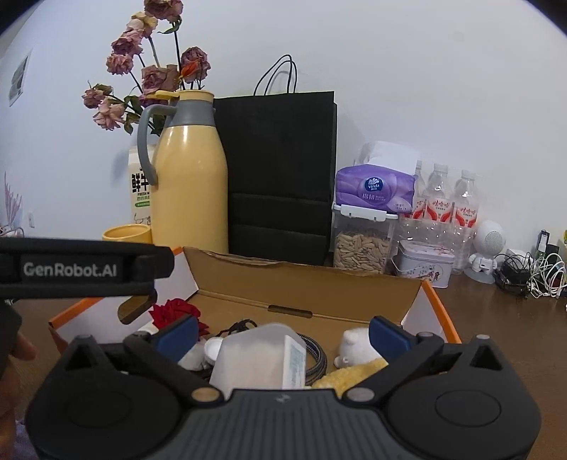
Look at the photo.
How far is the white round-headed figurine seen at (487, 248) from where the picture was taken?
442 millimeters.
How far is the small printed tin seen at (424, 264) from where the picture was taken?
424 millimeters.
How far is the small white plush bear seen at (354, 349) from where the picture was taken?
212 millimeters.
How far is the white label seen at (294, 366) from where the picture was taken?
157 millimeters.
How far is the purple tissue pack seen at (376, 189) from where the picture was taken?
401 millimeters.
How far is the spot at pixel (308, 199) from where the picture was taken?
468 millimeters.
